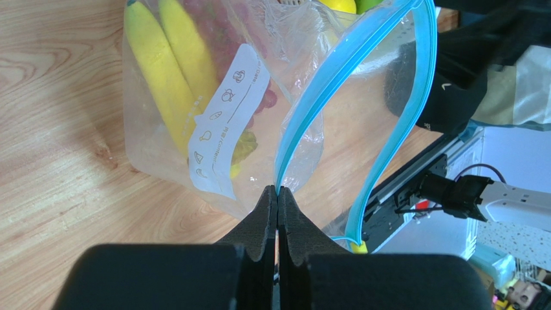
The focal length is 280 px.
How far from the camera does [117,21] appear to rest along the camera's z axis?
0.26m

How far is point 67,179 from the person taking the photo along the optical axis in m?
0.27

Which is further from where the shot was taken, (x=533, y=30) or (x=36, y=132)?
(x=36, y=132)

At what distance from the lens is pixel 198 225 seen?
365mm

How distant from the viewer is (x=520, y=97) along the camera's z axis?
21.39 inches

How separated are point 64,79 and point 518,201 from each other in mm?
661

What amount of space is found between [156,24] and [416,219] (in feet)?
2.30

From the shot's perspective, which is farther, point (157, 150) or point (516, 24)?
point (157, 150)

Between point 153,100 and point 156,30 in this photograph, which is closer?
point 156,30

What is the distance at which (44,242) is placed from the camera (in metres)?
0.27

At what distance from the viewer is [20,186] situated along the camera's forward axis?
250mm

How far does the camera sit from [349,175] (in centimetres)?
51.2

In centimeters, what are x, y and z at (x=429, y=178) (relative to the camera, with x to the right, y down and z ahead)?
(34.4, 4.8, 64.0)

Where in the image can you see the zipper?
(337, 72)

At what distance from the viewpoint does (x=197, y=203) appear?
355mm

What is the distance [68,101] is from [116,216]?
128 millimetres

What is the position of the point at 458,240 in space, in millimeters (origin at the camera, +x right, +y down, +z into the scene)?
(598, 279, 929)

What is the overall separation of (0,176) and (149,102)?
13.9 cm
